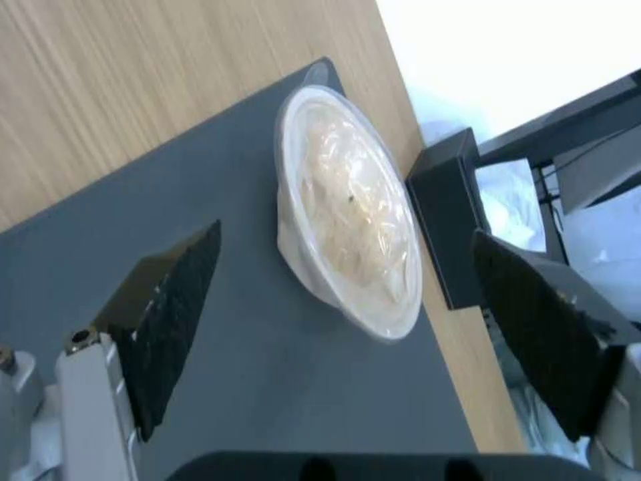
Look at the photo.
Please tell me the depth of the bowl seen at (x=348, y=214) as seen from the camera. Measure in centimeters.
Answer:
33.9 cm.
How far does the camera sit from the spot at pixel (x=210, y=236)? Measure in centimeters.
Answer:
12.0 cm.
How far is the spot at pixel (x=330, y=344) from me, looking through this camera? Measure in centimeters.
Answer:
32.7 cm.
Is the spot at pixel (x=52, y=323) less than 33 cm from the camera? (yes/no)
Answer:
Yes.
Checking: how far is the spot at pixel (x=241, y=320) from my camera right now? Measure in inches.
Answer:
10.1 in.
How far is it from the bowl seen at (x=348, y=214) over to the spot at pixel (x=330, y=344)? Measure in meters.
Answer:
0.102 m.
